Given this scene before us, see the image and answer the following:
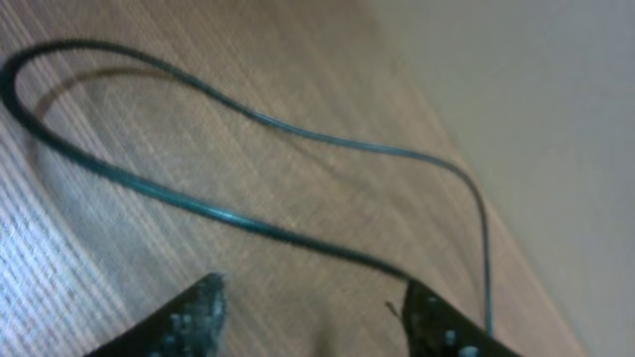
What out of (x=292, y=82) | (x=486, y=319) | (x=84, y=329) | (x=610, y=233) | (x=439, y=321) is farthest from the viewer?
(x=610, y=233)

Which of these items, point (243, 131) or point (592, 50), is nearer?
point (243, 131)

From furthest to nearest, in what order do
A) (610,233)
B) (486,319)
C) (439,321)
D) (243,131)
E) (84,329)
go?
(610,233)
(486,319)
(243,131)
(84,329)
(439,321)

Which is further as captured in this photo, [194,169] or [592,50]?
[592,50]

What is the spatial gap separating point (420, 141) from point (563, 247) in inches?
6.11

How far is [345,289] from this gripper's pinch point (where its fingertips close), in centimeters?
7.1

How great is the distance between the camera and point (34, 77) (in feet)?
0.377

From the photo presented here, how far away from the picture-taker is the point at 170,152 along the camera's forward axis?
134 mm

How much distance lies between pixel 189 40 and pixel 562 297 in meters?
0.360

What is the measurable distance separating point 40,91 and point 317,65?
0.495 feet

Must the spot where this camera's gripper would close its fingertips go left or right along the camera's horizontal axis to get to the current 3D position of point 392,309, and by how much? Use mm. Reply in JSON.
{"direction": "right", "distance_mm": 41}

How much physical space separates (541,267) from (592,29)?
0.196m

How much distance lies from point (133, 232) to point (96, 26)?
0.302 ft

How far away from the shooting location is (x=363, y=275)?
17.2cm

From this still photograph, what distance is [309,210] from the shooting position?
16.7 cm

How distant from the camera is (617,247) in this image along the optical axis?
0.248 m

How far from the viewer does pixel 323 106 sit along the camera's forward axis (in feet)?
0.676

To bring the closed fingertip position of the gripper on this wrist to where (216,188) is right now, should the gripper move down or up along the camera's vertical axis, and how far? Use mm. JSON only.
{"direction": "up", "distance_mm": 30}

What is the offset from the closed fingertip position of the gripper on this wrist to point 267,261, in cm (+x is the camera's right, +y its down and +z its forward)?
(-2.1, 0.2, 4.6)

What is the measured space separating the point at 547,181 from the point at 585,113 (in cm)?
5.9

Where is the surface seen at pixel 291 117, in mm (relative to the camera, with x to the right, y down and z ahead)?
(-16, -36, 185)

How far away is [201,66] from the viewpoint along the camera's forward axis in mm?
161

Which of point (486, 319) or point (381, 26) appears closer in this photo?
point (486, 319)

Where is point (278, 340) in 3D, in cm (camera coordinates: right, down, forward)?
(-1.6, 6.6, 13.1)

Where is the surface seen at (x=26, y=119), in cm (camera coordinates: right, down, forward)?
(-10.0, -2.1, 10.9)

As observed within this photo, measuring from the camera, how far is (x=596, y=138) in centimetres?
23.1

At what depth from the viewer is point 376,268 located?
0.179 meters
